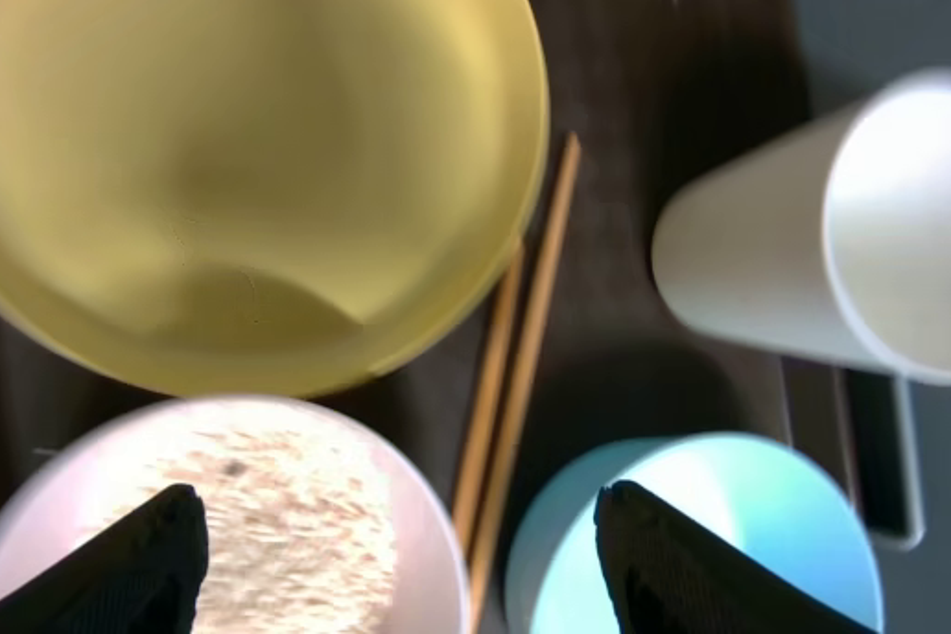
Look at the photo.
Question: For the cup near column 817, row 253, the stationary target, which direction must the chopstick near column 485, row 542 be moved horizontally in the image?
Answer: Right.

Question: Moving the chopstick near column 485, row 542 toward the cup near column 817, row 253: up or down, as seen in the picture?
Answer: Up.

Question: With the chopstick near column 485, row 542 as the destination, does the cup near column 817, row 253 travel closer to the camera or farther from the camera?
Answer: Farther.

